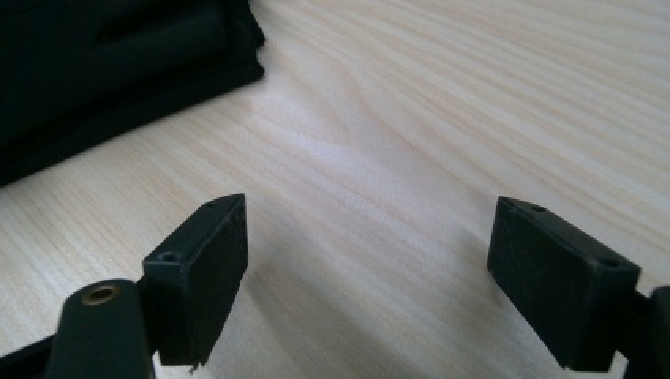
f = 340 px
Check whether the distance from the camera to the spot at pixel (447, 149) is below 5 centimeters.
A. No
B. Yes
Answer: A.
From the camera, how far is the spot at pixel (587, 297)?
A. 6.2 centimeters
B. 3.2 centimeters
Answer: A.
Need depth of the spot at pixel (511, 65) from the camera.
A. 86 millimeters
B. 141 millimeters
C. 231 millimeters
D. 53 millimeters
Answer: B.
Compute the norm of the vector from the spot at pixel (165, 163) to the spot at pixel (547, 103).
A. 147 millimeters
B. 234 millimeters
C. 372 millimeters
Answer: A.
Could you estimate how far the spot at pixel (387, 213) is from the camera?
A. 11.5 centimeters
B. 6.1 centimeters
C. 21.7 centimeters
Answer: A.
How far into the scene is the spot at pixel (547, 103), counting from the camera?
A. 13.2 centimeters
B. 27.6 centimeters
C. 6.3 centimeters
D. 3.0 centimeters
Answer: A.
